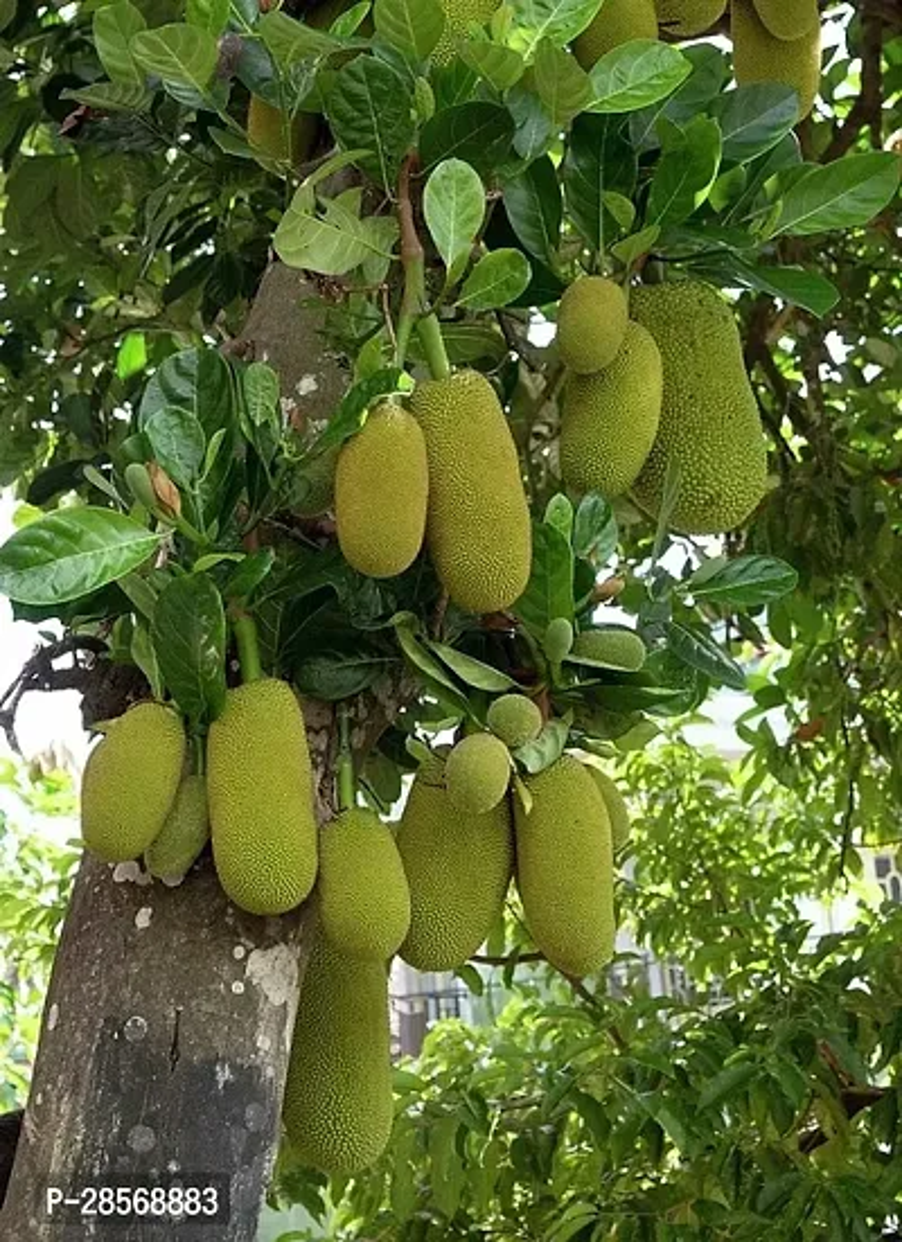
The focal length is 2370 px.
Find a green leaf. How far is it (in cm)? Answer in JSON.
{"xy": [192, 645], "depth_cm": 261.4}
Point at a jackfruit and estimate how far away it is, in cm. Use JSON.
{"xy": [702, 411], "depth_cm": 293.6}
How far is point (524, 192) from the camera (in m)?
2.831
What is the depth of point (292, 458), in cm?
270.4
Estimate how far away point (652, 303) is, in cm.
293.3
